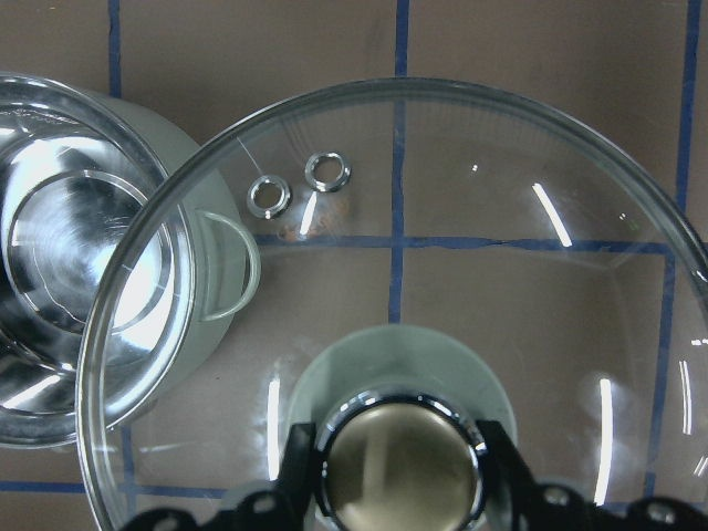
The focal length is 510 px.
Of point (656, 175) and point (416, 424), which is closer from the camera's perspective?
point (416, 424)

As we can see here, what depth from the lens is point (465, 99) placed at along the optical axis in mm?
187

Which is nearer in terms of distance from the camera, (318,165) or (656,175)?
(318,165)

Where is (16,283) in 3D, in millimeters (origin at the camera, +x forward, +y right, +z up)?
(412, -274, -15)

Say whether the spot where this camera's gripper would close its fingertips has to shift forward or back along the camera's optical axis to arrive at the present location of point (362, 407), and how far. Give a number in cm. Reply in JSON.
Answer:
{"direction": "back", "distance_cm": 2.3}

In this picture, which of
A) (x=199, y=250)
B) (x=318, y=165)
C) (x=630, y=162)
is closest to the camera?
(x=630, y=162)

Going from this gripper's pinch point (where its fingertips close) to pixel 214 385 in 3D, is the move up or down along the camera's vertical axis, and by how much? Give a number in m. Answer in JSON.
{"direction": "down", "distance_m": 0.048}

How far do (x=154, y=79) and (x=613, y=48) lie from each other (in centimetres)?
38.1

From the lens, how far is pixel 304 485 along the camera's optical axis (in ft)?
0.408

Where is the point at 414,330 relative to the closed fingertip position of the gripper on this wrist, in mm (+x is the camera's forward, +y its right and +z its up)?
(1, 6, 37)

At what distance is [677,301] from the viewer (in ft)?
1.416

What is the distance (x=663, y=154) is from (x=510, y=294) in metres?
0.170

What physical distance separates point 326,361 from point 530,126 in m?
0.113

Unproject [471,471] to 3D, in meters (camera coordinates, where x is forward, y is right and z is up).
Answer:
(0.130, 0.029, -0.052)

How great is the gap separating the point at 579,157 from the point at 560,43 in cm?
28.3

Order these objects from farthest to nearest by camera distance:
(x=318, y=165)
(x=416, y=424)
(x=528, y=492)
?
(x=318, y=165) → (x=416, y=424) → (x=528, y=492)

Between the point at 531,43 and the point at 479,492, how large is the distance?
0.393m

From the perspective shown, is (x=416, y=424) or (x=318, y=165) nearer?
(x=416, y=424)

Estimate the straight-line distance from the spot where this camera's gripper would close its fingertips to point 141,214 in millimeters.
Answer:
125

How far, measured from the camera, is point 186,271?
32.2 centimetres

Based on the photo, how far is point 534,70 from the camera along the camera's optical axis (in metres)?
0.423

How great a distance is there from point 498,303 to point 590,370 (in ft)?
0.319

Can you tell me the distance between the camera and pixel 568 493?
0.110 metres

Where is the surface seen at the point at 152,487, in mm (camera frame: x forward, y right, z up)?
(449, -179, -194)

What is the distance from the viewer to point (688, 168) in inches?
16.77

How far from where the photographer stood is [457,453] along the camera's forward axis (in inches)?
5.15

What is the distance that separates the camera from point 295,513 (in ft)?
0.370
